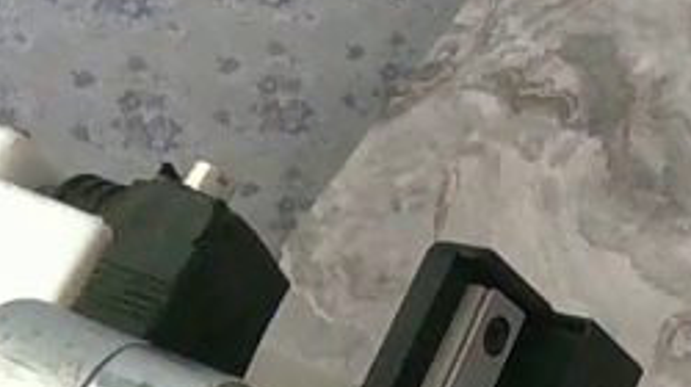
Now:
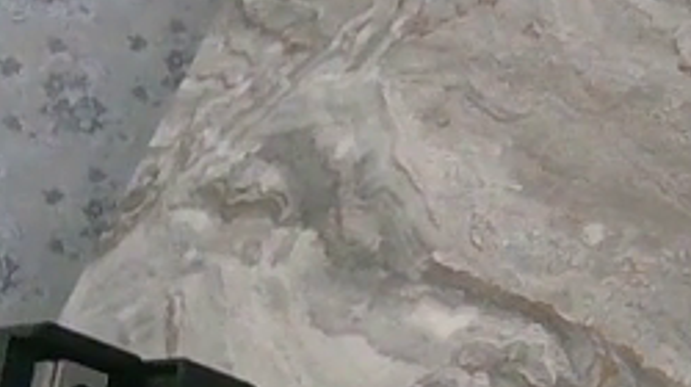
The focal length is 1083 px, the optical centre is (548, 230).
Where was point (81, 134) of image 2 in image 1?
out of view
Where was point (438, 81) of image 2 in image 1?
out of view
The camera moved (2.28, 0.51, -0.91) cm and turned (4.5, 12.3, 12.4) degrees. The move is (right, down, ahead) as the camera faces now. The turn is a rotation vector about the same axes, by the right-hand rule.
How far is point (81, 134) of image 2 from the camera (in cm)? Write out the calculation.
Same point in image 1: out of view, so can't triangulate
Depth by eye ≈ 70.4 cm
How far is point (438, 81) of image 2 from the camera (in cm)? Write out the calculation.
Same point in image 1: out of view, so can't triangulate
Depth by eye ≈ 55.3 cm
